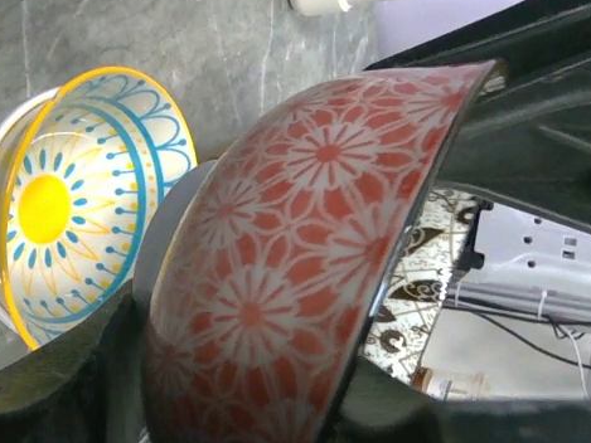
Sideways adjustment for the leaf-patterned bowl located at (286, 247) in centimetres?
1.4 centimetres to the right.
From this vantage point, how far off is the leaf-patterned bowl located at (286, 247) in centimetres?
It's roughly 8.0 centimetres from the lens.
